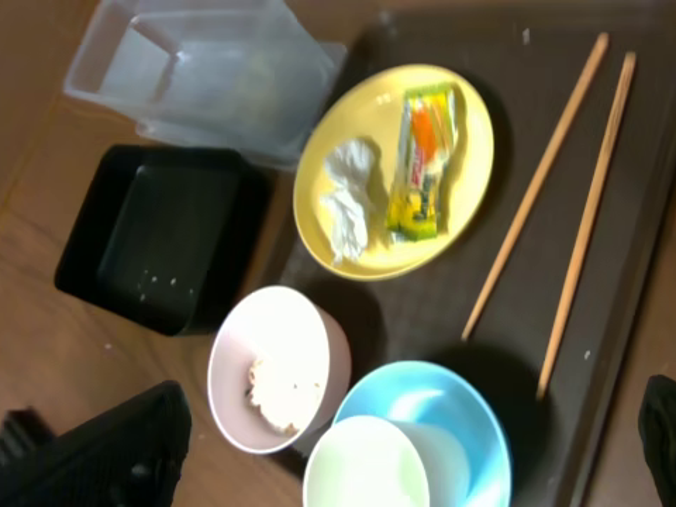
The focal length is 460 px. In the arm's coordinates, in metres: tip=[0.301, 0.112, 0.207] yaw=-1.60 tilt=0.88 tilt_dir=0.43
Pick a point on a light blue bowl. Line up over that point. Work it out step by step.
Light blue bowl: pixel (411, 392)
Where the gripper would land: (576, 414)
Offset right in the image ≈ -0.099 m
Offset up in the image ≈ 0.014 m
Image right, in the arm's axes = (cos(yaw), sin(yaw)) = (cos(-1.60), sin(-1.60)) = (-0.029, -1.000)
Image up, in the arm's axes = (-sin(yaw), cos(yaw)) = (1.000, -0.029)
Move = offset right × image right + offset up × image up = -0.099 × (-0.029, -1.000) + 0.014 × (1.000, -0.029) = (0.017, 0.099) m
Target = tip + move = (0.301, 0.112) + (0.017, 0.099) = (0.318, 0.211) m
Distance to move = √(0.017² + 0.099²) = 0.100 m
Lined up before the move (within 0.02 m)? 0.100 ≥ 0.02, so no
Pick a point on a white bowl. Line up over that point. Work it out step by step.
White bowl: pixel (279, 330)
Where the gripper would land: (576, 414)
Offset right in the image ≈ -0.224 m
Offset up in the image ≈ 0.064 m
Image right, in the arm's axes = (cos(yaw), sin(yaw)) = (cos(-1.60), sin(-1.60)) = (-0.029, -1.000)
Image up, in the arm's axes = (-sin(yaw), cos(yaw)) = (1.000, -0.029)
Move = offset right × image right + offset up × image up = -0.224 × (-0.029, -1.000) + 0.064 × (1.000, -0.029) = (0.070, 0.222) m
Target = tip + move = (0.301, 0.112) + (0.070, 0.222) = (0.371, 0.334) m
Distance to move = √(0.070² + 0.222²) = 0.233 m
Lined up before the move (within 0.02 m)? 0.233 ≥ 0.02, so no
